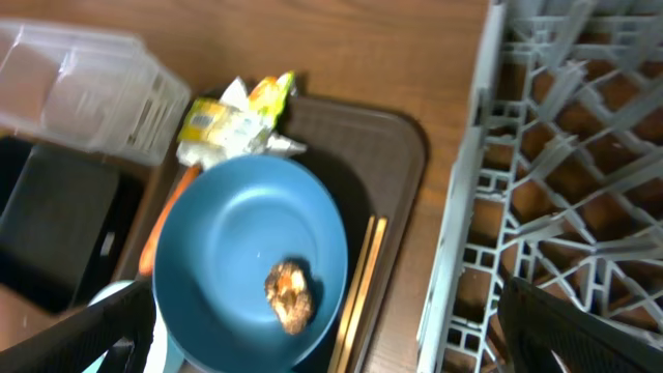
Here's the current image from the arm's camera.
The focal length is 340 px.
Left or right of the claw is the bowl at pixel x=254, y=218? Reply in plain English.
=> left
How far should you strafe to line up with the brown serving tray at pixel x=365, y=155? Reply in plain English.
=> 0.036 m to the right, more or less.
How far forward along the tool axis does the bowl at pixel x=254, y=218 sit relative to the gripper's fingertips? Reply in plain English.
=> 0.247 m forward.
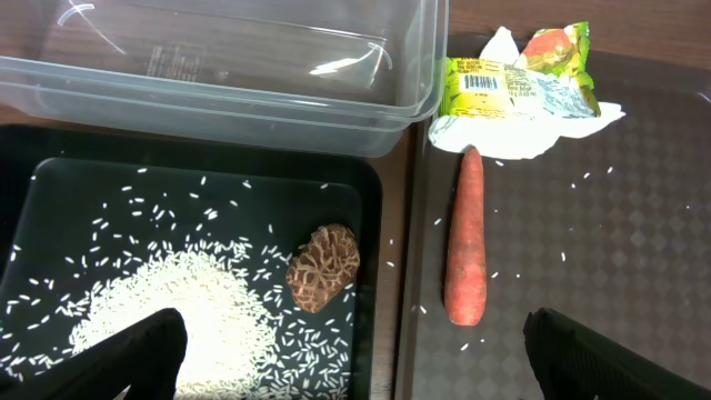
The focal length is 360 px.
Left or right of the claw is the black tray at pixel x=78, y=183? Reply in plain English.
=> left
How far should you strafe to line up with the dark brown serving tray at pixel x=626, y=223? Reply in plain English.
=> 0.222 m to the right, more or less.
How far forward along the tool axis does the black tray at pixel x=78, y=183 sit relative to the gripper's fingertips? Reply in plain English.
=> 0.175 m forward.
